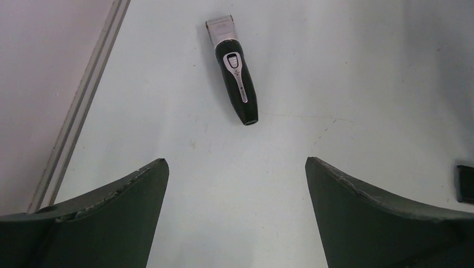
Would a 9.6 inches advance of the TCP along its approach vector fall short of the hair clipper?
no
